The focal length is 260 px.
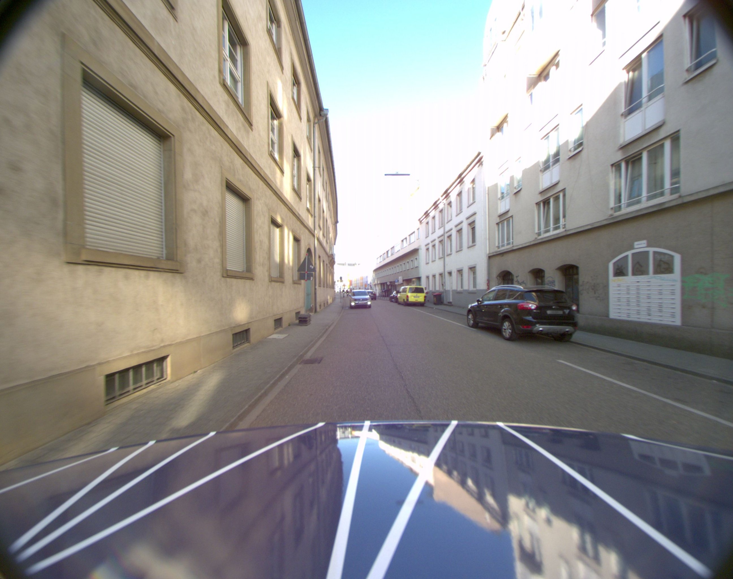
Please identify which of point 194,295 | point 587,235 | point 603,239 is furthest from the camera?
point 587,235

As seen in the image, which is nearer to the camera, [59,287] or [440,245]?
[59,287]

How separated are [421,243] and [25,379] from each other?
30942 mm

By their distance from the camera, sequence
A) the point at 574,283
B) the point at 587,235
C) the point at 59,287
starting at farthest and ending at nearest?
the point at 574,283, the point at 587,235, the point at 59,287

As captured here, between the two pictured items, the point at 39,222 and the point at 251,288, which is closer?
the point at 39,222

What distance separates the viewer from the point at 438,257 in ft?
81.9

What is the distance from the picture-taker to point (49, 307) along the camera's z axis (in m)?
2.58

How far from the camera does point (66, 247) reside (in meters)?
2.73

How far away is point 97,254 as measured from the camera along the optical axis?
320 cm

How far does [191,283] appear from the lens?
4.63 m

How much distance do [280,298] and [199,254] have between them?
15.9ft

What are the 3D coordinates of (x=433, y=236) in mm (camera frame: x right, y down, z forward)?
(6777, -5788, 26737)

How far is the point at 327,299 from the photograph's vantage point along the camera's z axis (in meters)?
23.6

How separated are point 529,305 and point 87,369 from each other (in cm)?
877

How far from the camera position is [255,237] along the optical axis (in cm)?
746

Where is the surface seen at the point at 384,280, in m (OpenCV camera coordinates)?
(3.40, -2.41, 52.93)

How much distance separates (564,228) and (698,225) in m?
4.03

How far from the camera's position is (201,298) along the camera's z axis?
4.91 metres

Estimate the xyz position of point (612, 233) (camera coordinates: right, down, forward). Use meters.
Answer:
(7.34, -1.75, 7.72)

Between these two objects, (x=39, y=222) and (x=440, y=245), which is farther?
(x=440, y=245)

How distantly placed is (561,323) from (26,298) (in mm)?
9558

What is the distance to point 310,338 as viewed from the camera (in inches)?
346

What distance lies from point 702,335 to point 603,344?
192cm
